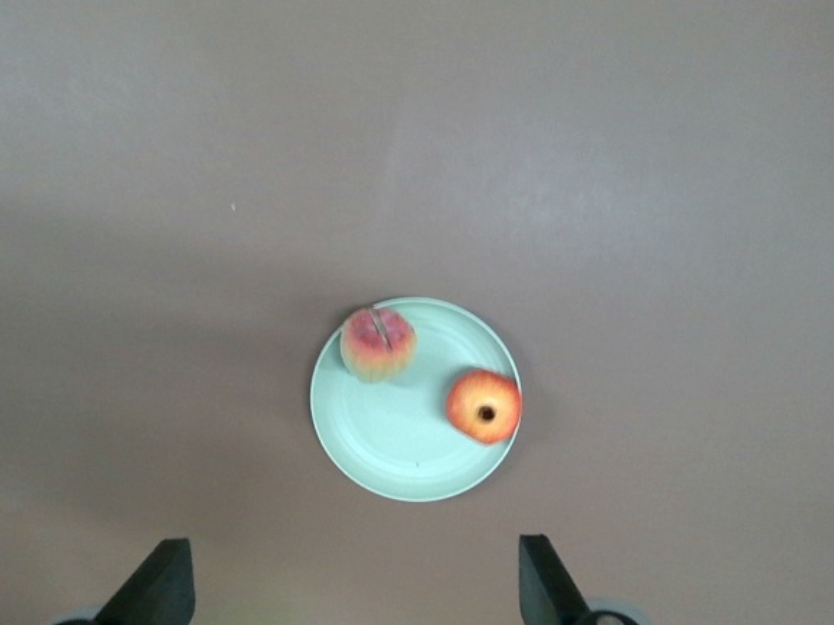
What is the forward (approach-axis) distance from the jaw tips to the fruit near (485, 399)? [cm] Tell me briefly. Approximately 37.6 centimetres.
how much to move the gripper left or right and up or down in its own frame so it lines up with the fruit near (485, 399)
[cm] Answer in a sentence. Shift 10.5 centimetres to the right and 3.7 centimetres down.
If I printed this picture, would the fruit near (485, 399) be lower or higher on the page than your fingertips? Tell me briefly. The fruit near (485, 399) is higher in the picture.
